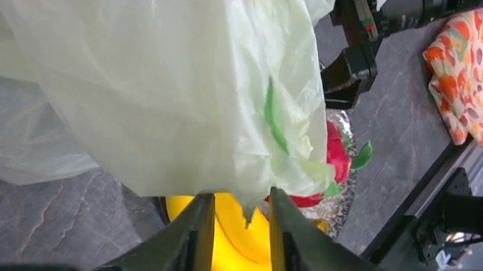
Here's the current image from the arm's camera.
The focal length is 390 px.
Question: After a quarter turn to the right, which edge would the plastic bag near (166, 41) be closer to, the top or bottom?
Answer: top

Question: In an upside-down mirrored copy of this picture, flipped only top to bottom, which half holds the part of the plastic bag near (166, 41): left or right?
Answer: left

